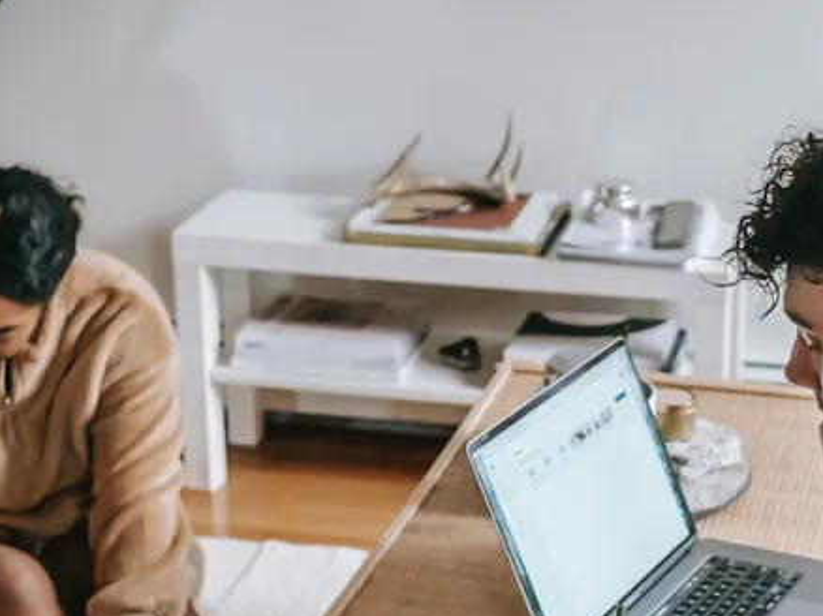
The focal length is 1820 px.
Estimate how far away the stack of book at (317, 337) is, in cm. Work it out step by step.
Edges: (237, 329), (420, 343)
Real span ≈ 31.3 cm
Apparent span = √((420 - 237)² + (343 - 329)²) = 184 px
Distance = focal length × real span / apparent span = 1820 × 31.3 / 184 = 309.6 cm
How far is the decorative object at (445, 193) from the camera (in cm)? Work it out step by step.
Edges: (369, 190), (523, 163)
Real span ≈ 26.1 cm
Apparent span = √((523 - 369)² + (190 - 163)²) = 156 px
Distance = focal length × real span / apparent span = 1820 × 26.1 / 156 = 304.5 cm
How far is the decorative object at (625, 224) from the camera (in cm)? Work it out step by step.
Edges: (564, 223), (722, 232)
Real span ≈ 25.7 cm
Apparent span = √((722 - 564)² + (232 - 223)²) = 158 px
Distance = focal length × real span / apparent span = 1820 × 25.7 / 158 = 296.0 cm
